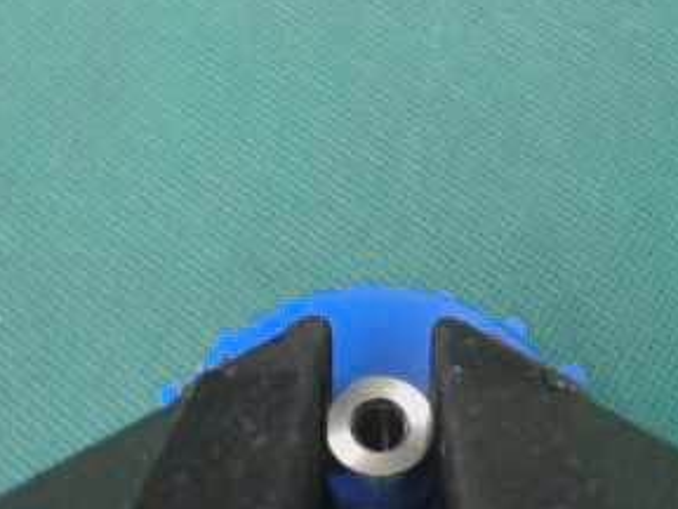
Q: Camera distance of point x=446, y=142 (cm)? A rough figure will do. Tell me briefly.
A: The distance between the lens and point x=446, y=142 is 24 cm.
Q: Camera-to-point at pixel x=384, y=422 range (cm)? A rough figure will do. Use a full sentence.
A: The camera is separated from the point at pixel x=384, y=422 by 15 cm.
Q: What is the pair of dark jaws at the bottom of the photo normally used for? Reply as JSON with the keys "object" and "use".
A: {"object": "gripper jaws", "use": "gripping and holding objects"}
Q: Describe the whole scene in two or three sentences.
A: Two dark gripper fingers reach in from the bottom of the photo, with a silver metal ring between them. Behind them is a bright blue, rounded part with small bumps along its edge. The rest of the view is a plain green textured surface.
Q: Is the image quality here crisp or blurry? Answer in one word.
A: Blurry
